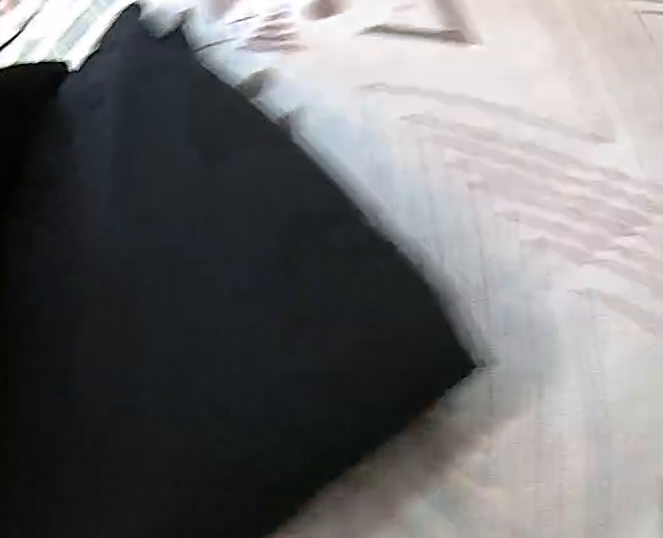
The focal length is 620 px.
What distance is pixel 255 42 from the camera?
287mm

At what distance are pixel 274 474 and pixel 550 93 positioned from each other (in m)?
0.15

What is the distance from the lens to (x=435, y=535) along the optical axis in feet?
0.47

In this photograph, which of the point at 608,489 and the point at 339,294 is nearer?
the point at 608,489

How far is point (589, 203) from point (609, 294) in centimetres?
2.8

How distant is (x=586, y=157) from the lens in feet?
0.56

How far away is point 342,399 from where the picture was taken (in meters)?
0.17

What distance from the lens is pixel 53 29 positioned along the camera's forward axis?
0.51 meters

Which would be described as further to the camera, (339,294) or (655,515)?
(339,294)

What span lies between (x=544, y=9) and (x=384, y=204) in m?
0.10

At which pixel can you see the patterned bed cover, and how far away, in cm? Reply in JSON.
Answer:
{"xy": [618, 197], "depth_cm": 16.1}

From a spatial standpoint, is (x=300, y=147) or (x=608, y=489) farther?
(x=300, y=147)

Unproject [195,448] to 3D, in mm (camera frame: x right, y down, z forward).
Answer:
(-40, 53, 174)

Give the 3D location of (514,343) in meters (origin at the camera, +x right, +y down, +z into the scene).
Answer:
(0.049, 0.017, 0.159)

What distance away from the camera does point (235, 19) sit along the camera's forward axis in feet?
1.02

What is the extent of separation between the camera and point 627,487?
0.13 m

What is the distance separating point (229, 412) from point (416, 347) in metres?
0.06

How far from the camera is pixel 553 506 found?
0.441ft
